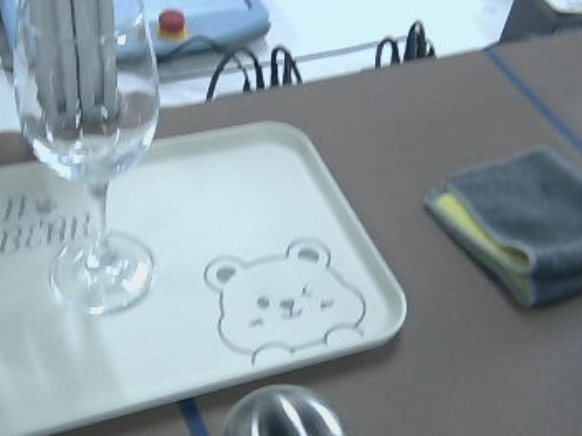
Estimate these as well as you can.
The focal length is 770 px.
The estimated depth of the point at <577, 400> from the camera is 49.5 centimetres.
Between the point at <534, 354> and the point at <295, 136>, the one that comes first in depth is the point at <534, 354>.
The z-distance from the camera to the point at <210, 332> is 49.3 centimetres.
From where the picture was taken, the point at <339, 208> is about 58.7 centimetres away.
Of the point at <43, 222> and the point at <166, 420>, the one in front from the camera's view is the point at <166, 420>.
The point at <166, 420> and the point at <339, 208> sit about 22.0 centimetres from each other.
